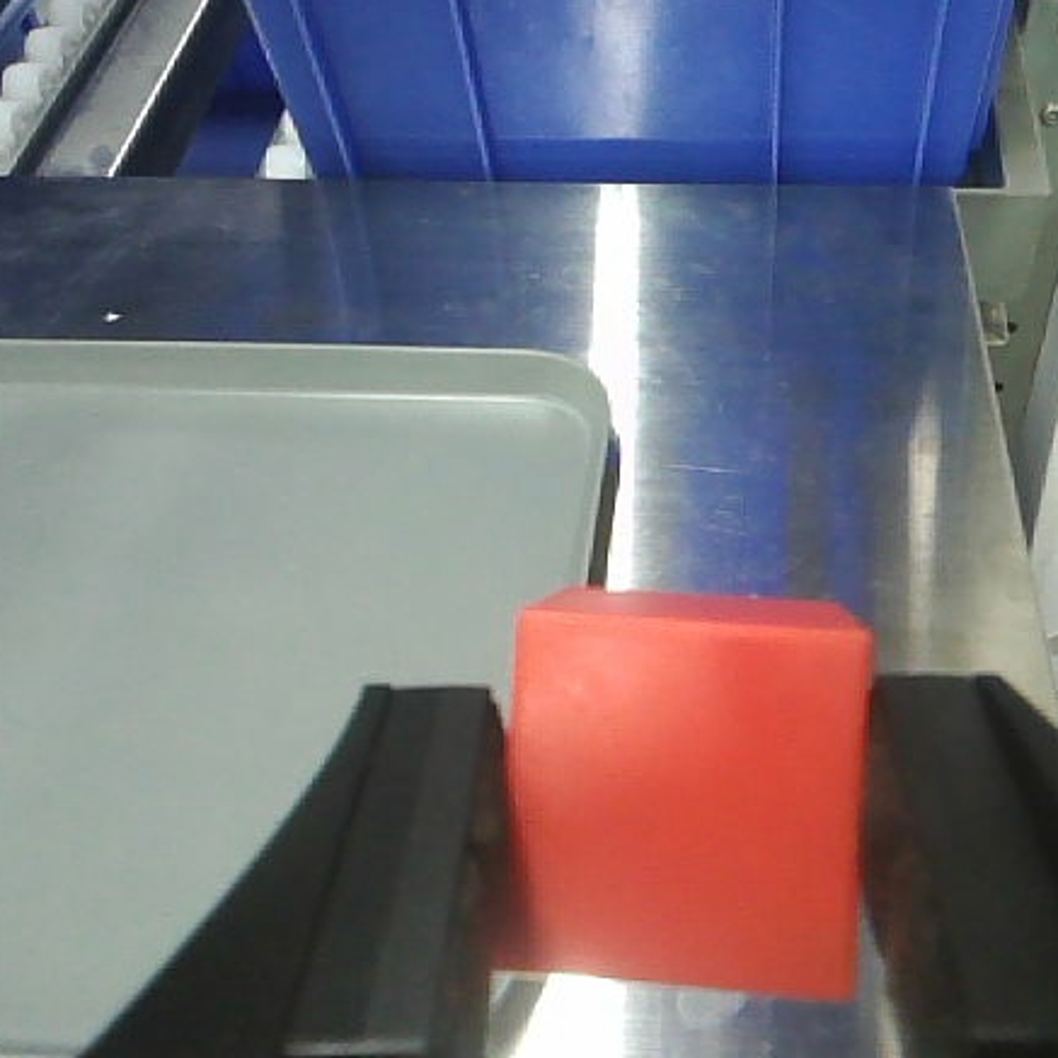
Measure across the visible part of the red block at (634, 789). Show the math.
True span ≈ 3.1 cm
Edge pixels: (508, 782), (864, 803)
Span in the image = √((864 - 508)² + (803 - 782)²) = 357 px
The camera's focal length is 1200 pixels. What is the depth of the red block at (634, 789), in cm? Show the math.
Distance = focal length · true span / span in the image = 1200 · 3.1 / 357 = 10.4 cm
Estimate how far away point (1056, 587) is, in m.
1.004
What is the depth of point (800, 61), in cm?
52.4
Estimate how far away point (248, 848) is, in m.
0.314
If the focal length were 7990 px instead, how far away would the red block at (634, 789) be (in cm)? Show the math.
Distance = focal length · true span / span in the image = 7990 · 3.1 / 357 = 69.4 cm
